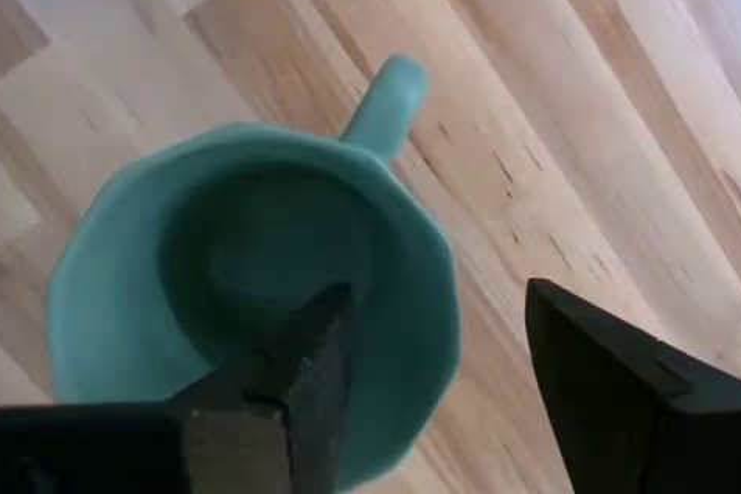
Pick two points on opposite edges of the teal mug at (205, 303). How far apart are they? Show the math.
Real span ≈ 8.6 cm
Edges: (49, 329), (452, 262)
Span in pixels = √((452 − 49)² + (329 − 262)²) = 409 px
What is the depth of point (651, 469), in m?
0.063
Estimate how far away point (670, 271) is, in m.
0.229
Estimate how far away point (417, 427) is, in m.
0.116
